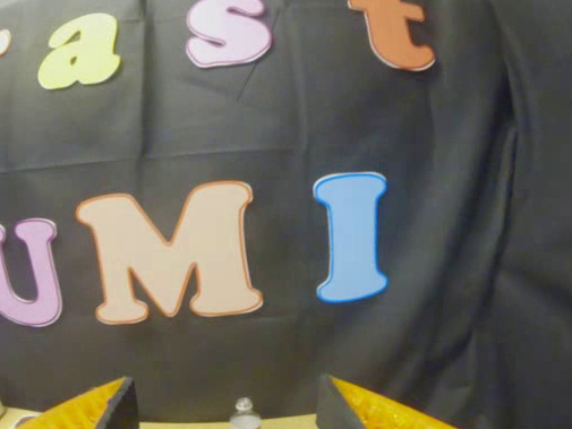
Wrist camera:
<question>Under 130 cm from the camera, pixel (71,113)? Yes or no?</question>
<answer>Yes.</answer>
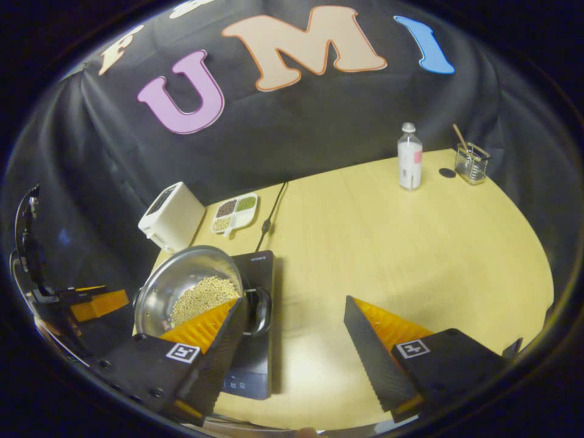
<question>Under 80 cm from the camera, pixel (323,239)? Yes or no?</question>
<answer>Yes.</answer>
